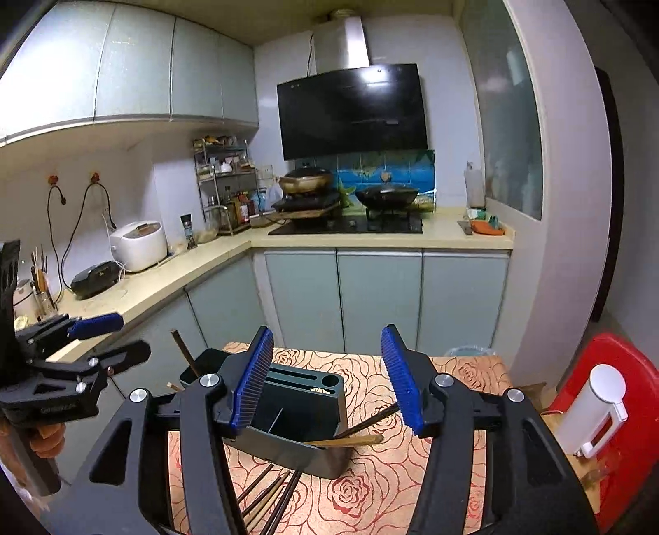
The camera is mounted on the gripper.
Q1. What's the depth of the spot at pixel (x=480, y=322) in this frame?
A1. 98.9 centimetres

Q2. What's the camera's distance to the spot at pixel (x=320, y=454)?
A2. 23.3 centimetres

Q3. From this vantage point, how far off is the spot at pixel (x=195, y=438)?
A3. 5.1 centimetres

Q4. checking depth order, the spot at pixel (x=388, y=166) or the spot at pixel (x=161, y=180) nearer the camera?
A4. the spot at pixel (x=161, y=180)

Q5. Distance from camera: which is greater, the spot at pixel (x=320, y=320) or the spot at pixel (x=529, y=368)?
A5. the spot at pixel (x=320, y=320)

